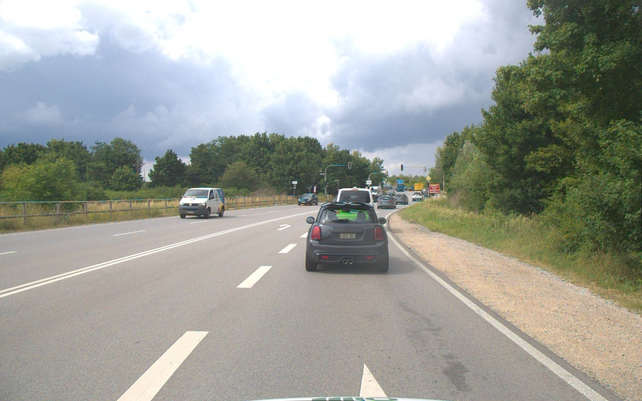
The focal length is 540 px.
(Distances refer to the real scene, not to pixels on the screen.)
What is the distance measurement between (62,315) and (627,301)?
8746 mm

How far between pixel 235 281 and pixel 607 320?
610 centimetres

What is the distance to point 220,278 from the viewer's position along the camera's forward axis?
10.1 metres

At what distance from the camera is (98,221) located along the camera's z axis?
29943mm

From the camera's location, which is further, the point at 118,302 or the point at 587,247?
the point at 587,247

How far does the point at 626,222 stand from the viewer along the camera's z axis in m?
11.4

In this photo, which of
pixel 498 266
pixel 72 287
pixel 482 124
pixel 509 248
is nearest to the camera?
pixel 72 287

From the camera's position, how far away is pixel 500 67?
12942 millimetres

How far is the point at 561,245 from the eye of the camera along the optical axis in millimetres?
16791

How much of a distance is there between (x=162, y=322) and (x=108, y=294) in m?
2.36

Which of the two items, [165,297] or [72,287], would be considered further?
[72,287]

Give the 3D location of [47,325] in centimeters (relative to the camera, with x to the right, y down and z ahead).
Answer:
(-325, 143, 629)

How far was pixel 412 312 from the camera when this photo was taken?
7187 mm

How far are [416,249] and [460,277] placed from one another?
600cm

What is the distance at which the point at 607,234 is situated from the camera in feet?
38.0

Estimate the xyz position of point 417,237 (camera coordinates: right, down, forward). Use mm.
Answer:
(3836, 1606, 22679)

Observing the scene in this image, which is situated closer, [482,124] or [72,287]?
[72,287]

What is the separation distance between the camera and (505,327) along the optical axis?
6.35 metres

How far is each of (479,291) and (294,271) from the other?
12.6 feet

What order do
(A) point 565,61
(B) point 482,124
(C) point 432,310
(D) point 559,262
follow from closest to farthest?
(C) point 432,310 → (A) point 565,61 → (D) point 559,262 → (B) point 482,124

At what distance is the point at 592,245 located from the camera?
14605mm

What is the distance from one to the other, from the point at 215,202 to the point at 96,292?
92.9 ft

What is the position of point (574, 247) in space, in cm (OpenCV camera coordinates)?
(757, 146, 1644)
